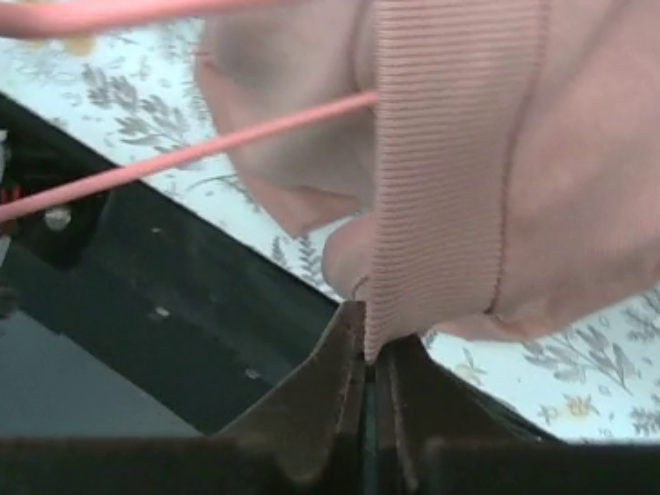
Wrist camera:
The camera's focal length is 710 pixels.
- the point at (x=474, y=345)/the point at (x=28, y=403) farther from lens: The point at (x=28, y=403).
- the point at (x=53, y=162) depth estimate: 483mm.
- sensor-to-point at (x=229, y=245) distance: 447mm.
